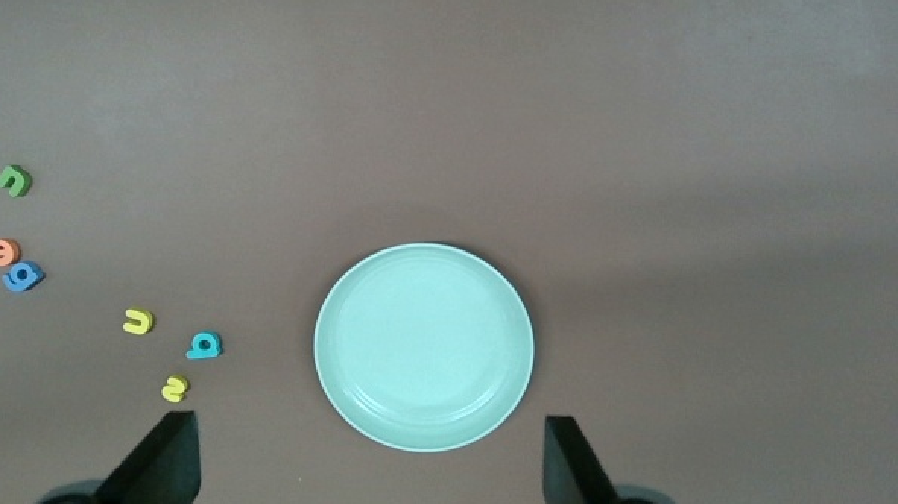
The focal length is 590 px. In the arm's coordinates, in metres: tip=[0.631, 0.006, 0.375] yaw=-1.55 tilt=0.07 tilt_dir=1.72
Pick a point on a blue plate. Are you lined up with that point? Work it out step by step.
Blue plate: at (423, 337)
Going straight down, the gripper lands at: (427, 229)
Offset right in the picture ~ -0.005 m
Offset up in the picture ~ -0.102 m
Picture right, in the arm's axes = (cos(yaw), sin(yaw)) = (cos(-1.55), sin(-1.55)) = (0.021, -1.000)
Picture up, in the arm's axes = (-sin(yaw), cos(yaw)) = (1.000, 0.021)
Move = offset right * picture right + offset up * picture up = -0.005 * (0.021, -1.000) + (-0.102) * (1.000, 0.021) = (-0.102, 0.003) m
Target = tip + move = (0.631, 0.006) + (-0.102, 0.003) = (0.529, 0.009) m
Distance to move = sqrt((-0.102)**2 + 0.003**2) = 0.102 m
Lined up (within 0.02 m)? 0.102 >= 0.02, so no
